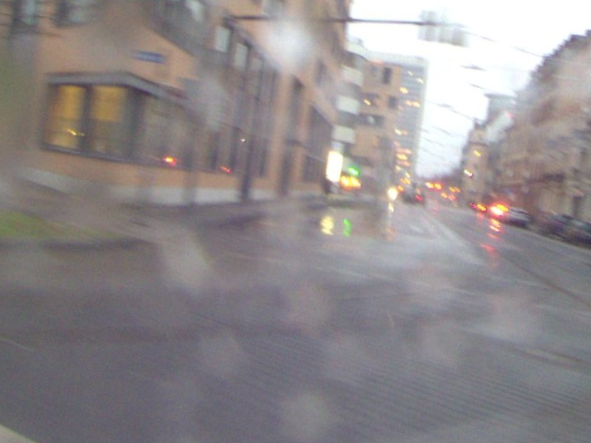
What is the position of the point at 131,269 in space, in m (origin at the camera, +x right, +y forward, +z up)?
(-2.24, 11.32, -0.63)

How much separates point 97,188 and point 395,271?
9.16 metres

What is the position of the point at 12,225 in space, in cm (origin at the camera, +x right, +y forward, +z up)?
(-470, 1378, -5)

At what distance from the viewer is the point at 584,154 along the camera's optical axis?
68.3 metres

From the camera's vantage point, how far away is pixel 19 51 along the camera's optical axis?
1070 inches

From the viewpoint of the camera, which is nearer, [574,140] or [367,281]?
[367,281]

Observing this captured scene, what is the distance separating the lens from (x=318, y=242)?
20955 mm

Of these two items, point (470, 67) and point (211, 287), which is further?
point (470, 67)

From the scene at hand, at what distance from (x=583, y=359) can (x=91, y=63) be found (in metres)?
16.9

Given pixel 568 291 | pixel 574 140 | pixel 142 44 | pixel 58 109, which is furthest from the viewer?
pixel 574 140

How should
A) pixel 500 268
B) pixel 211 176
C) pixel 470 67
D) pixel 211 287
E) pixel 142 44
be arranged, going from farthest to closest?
pixel 470 67
pixel 211 176
pixel 142 44
pixel 500 268
pixel 211 287

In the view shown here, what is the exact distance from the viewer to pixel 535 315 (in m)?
12.3

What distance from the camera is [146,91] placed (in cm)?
2202

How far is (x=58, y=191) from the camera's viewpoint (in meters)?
22.7

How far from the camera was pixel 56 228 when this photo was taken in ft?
47.5

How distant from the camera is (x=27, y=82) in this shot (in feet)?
85.8

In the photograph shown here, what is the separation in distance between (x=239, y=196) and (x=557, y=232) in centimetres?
2605

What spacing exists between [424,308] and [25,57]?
19.8m

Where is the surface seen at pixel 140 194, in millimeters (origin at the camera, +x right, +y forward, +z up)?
(-4279, 22699, 744)

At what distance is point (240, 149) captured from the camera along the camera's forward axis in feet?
117

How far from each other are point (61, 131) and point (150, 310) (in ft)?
56.6

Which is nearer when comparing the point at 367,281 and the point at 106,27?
the point at 367,281

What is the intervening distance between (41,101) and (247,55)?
1225cm
